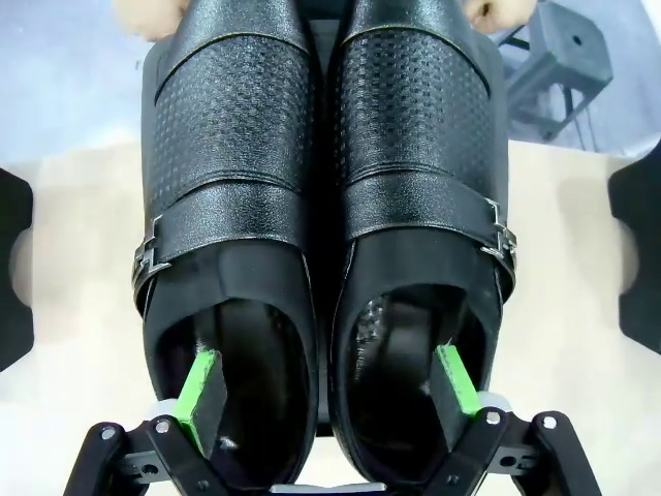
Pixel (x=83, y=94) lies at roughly 39.6 in from the camera.
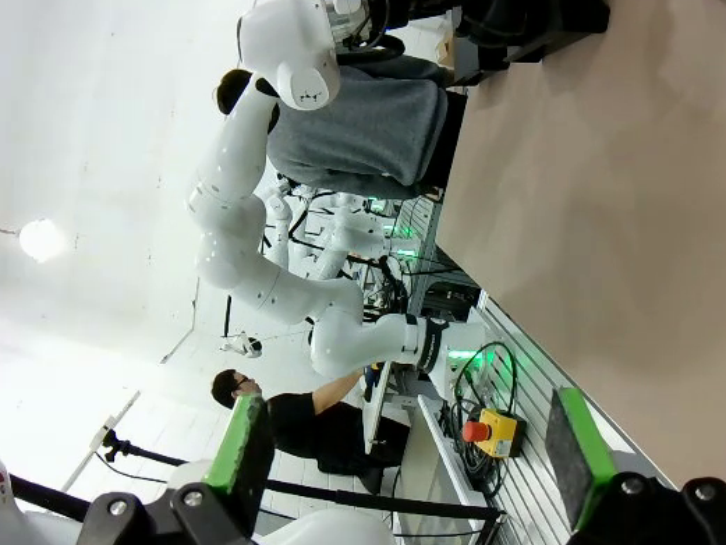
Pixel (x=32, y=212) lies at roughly 185.6 in from the camera.
